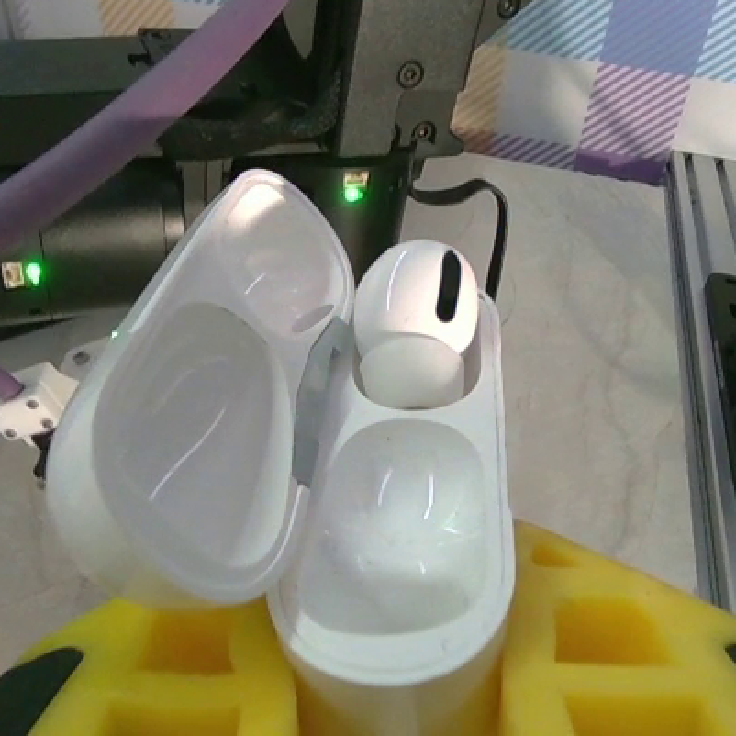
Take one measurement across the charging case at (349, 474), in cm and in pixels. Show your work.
True size ≈ 3.9 cm
Edge pixels: (116, 338), (515, 572)
Size in pixels = √((515 − 116)² + (572 − 338)²) = 463 px
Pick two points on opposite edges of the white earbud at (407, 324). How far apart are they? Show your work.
True size ≈ 1.5 cm
Edge pixels: (353, 324), (476, 324)
Size in pixels = 476 − 353 = 123 px
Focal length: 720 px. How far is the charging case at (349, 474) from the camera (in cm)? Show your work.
Distance = focal length × true size ÷ size in pixels = 720 × 3.9 ÷ 463 = 6.1 cm
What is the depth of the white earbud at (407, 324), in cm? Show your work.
Distance = focal length × true size ÷ size in pixels = 720 × 1.5 ÷ 123 = 8.8 cm
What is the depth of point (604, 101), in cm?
70.1
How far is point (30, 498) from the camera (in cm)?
36.0
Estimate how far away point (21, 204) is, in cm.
8.6
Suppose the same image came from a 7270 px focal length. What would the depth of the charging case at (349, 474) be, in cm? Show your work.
Distance = focal length × true size ÷ size in pixels = 7270 × 3.9 ÷ 463 = 61.2 cm
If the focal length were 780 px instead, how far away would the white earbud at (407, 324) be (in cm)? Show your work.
Distance = focal length × true size ÷ size in pixels = 780 × 1.5 ÷ 123 = 9.5 cm
